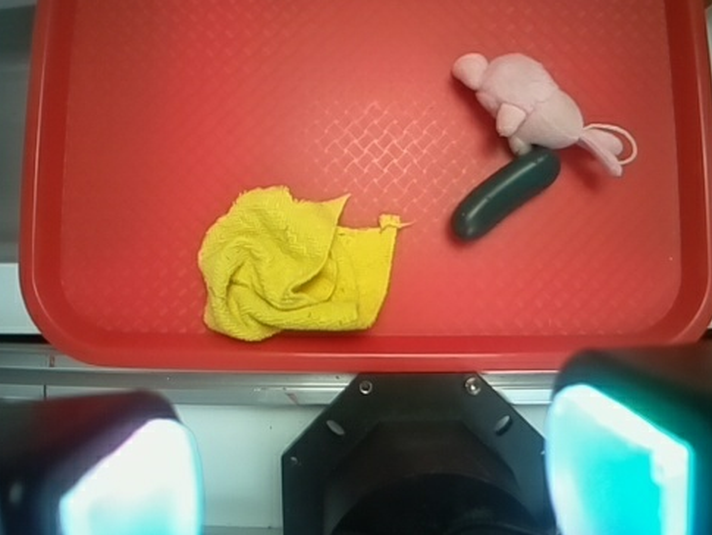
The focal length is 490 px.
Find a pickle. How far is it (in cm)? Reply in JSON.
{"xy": [504, 196], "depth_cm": 26.6}
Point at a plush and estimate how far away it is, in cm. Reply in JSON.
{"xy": [530, 109], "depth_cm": 25.7}
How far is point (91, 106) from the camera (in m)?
0.283
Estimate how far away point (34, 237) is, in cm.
26.6
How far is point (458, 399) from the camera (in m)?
0.262
